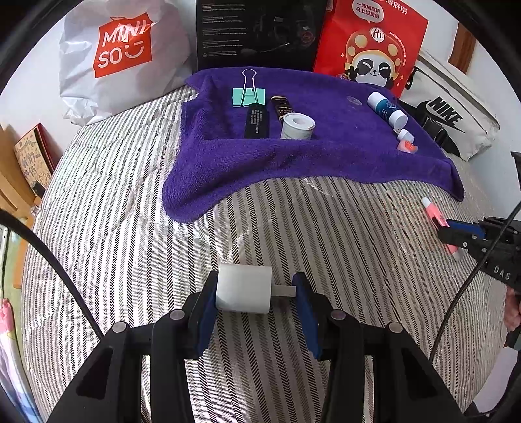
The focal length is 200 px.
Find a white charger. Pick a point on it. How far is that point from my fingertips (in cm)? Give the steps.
Where the fingertips would meet: at (256, 278), depth ≈ 13.1 cm
White charger: at (244, 292), depth ≈ 9.7 cm
Ahead = object depth - fingertip depth = 9.7 - 13.1 = -3.4 cm
Right of the fingertips ≈ -0.6 cm
Down from the fingertips ≈ -0.1 cm
Distance = sqrt(ahead^2 + right^2 + down^2) = sqrt((-3.4)^2 + (-0.6)^2 + (-0.1)^2) = 3.5 cm
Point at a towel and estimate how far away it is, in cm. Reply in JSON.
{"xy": [326, 162], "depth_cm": 15.7}
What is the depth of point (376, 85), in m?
0.264
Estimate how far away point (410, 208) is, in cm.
17.0
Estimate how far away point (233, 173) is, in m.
0.145
